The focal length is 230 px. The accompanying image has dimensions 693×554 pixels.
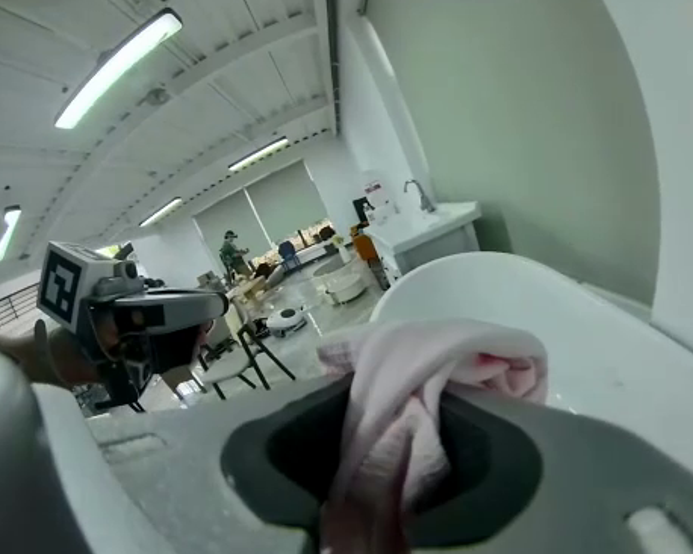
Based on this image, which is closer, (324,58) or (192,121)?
(324,58)

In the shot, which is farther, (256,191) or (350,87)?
(256,191)

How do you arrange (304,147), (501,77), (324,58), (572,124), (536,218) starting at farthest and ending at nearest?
(304,147), (324,58), (536,218), (501,77), (572,124)

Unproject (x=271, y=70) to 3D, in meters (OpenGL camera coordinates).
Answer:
(-1.005, 2.484, -2.185)

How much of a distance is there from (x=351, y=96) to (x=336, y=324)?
2.771 metres

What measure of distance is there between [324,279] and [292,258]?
359.0 centimetres

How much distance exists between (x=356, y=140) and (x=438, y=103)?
8.540 feet

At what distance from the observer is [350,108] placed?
9.226ft

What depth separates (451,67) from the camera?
32.59 inches

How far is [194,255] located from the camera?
5785 millimetres

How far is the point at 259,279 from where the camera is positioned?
176.17 inches

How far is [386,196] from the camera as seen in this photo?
9.020 feet

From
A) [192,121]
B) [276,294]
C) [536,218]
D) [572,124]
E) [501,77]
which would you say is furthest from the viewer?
[276,294]

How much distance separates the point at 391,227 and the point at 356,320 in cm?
103.0

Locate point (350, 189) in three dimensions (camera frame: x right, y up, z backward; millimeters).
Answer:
(64, 2215, -5617)

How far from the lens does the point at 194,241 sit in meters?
5.657

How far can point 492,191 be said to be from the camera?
3.397 ft

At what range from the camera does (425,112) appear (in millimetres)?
1304

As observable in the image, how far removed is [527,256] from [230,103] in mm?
3699

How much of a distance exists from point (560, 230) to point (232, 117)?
4.076 meters

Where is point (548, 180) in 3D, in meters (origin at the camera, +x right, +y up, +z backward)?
(0.778, 0.375, -0.645)

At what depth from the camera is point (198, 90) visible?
1949 mm

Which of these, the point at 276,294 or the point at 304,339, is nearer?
the point at 304,339
